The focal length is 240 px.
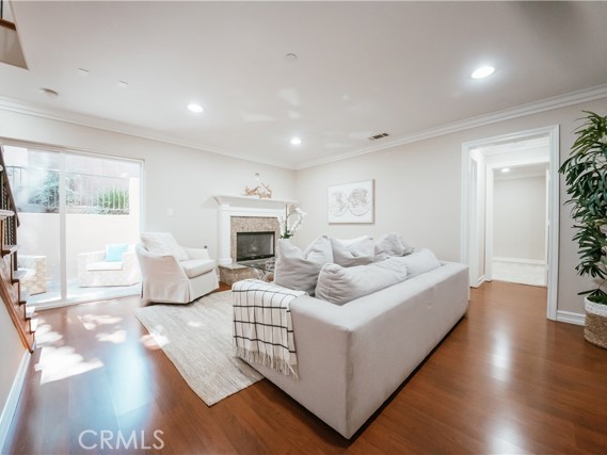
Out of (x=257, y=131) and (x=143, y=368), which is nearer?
(x=143, y=368)

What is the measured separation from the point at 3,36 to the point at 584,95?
564cm

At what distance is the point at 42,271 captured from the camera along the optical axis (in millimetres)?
3051

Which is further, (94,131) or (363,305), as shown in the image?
(94,131)

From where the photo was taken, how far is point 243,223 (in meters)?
4.81

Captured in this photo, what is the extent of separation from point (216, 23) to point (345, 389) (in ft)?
7.89

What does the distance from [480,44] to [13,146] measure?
16.3ft

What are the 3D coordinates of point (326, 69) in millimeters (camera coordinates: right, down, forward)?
(208, -1435, 2183)

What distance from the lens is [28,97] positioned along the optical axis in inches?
104

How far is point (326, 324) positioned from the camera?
1.20 meters

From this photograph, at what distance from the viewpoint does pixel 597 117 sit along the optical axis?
2.14m

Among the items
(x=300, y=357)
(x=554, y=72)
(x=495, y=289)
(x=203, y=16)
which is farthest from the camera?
(x=495, y=289)

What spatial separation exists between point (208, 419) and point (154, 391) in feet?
1.60

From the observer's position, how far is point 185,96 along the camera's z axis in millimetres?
2628

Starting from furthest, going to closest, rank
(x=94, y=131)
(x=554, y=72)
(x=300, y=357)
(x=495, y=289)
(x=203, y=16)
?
(x=495, y=289)
(x=94, y=131)
(x=554, y=72)
(x=203, y=16)
(x=300, y=357)

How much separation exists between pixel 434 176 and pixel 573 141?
4.56ft

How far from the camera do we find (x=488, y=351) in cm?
208

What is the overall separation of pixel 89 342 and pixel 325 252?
2.32 meters

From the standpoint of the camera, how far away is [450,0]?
59.1 inches

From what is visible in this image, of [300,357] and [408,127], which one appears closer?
[300,357]

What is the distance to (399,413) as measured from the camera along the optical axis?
54.9 inches

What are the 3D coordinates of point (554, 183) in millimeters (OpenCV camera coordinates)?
(2809, -493, 2746)

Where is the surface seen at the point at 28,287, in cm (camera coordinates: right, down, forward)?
(-352, 76, 300)
